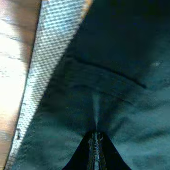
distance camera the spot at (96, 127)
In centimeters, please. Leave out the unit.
11.0

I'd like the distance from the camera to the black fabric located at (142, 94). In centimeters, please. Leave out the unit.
10.1

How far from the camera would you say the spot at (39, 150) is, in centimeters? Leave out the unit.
12.1

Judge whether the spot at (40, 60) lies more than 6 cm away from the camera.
Yep.

